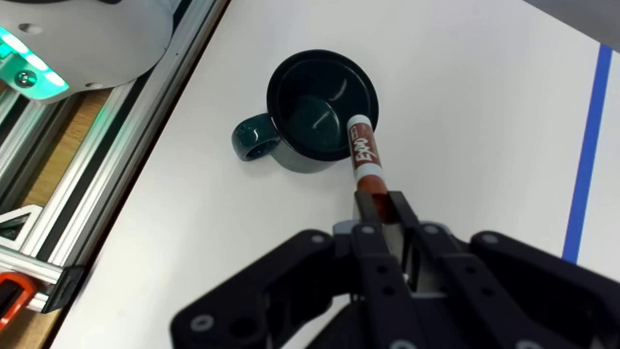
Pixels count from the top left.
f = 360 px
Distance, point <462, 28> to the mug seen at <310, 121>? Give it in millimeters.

Just about 269 millimeters.

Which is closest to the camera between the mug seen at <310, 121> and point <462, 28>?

The mug seen at <310, 121> is nearer the lens.

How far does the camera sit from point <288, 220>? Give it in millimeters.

Roughly 380 millimeters from the viewpoint.

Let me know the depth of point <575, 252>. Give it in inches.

Roughly 18 inches.

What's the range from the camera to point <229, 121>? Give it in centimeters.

About 39 centimeters.

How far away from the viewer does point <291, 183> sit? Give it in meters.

It's roughly 0.39 meters from the lens.

